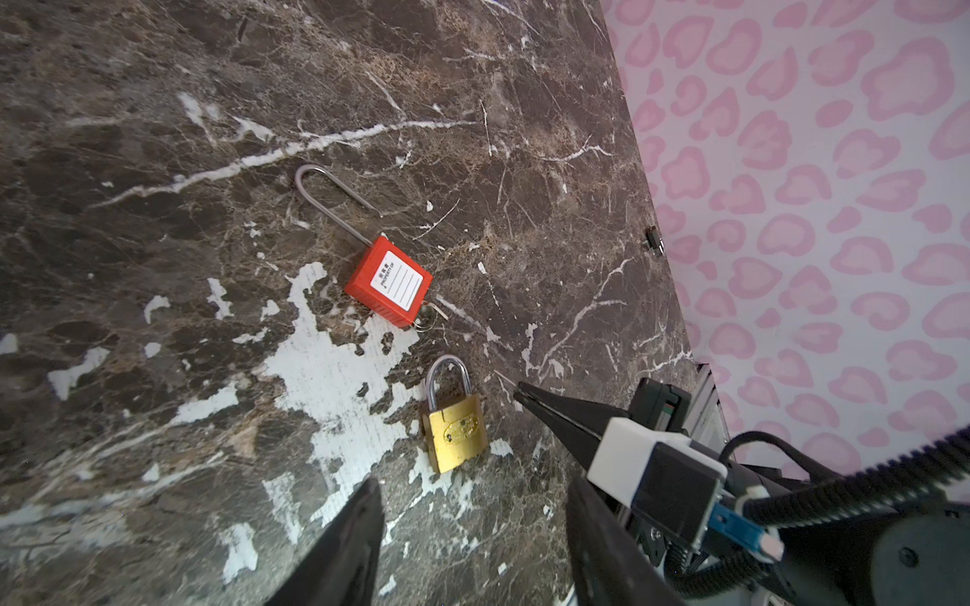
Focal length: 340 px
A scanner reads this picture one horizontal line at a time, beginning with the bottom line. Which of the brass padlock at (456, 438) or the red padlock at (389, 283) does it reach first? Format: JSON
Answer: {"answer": "the brass padlock"}
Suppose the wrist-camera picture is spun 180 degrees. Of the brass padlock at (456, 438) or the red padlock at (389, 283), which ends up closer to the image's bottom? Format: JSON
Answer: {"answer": "the red padlock"}
